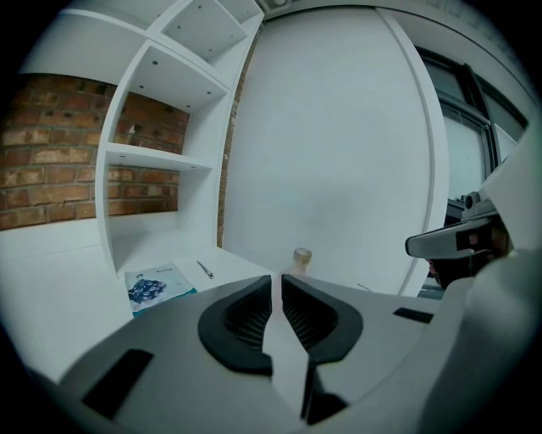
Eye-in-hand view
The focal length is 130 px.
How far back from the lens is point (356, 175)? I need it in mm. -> I'd say 453 millimetres.
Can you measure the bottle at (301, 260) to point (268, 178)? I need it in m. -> Close to 0.499 metres.
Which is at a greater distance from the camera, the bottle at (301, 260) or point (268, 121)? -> point (268, 121)
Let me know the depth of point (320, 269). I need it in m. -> 0.550 metres, roughly.
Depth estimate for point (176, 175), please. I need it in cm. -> Point (176, 175) sits about 47.8 centimetres away.
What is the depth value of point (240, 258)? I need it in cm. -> The depth is 34.9 centimetres.
